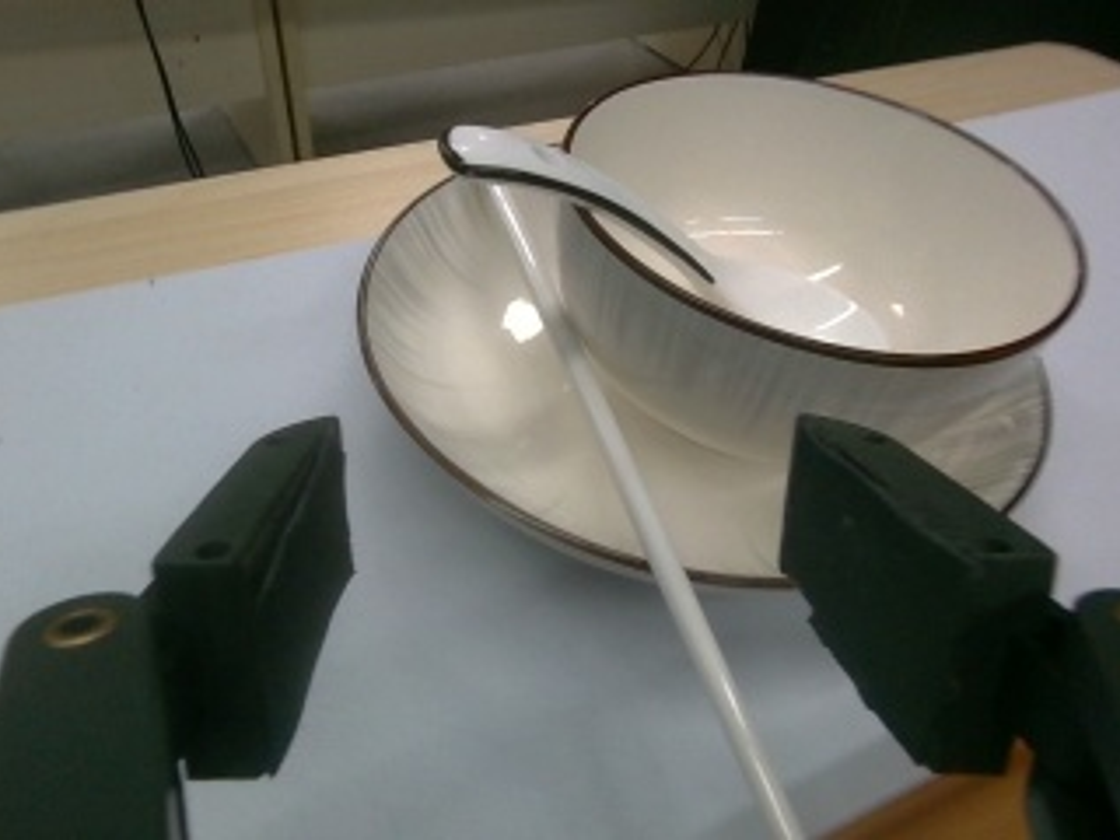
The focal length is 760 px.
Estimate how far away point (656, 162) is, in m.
0.203
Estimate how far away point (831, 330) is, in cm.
19.9
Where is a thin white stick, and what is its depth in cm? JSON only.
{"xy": [670, 575], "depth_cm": 14.0}
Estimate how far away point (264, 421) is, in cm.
20.9
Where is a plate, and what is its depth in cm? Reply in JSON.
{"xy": [453, 344], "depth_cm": 22.3}
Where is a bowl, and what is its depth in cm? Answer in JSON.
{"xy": [824, 187], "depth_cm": 20.7}
